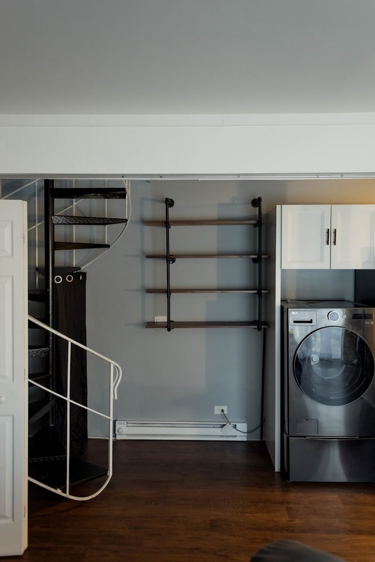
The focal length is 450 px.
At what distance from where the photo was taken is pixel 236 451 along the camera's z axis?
3.80m

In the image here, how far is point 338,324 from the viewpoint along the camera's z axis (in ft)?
10.6

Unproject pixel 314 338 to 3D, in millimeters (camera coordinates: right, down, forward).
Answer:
(931, 417, 3266)

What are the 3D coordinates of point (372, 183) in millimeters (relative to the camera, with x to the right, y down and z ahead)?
(1615, -852, 3906)

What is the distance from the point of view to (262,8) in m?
1.36

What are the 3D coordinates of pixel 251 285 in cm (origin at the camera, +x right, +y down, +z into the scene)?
(57, 4, 398)

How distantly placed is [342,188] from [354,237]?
2.28 ft

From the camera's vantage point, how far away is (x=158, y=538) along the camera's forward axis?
2.59 metres

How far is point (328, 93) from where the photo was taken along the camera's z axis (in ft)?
6.89

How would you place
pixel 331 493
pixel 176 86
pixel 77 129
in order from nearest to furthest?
pixel 176 86 → pixel 77 129 → pixel 331 493

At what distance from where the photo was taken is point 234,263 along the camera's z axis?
397 centimetres

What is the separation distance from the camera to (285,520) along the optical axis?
2.77 metres

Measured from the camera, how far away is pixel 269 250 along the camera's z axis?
3.77 meters

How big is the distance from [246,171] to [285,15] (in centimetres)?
101

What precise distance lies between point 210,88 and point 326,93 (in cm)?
56

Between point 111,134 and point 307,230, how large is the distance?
1.71 m

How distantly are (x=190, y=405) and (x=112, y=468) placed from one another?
945 millimetres

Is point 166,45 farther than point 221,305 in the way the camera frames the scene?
No

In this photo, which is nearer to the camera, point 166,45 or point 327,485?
point 166,45

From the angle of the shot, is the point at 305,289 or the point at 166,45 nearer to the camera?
the point at 166,45

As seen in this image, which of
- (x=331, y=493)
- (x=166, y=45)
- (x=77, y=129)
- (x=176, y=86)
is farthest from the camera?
(x=331, y=493)

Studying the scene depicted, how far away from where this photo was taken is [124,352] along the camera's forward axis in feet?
13.3

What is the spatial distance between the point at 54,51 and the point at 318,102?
4.19 feet
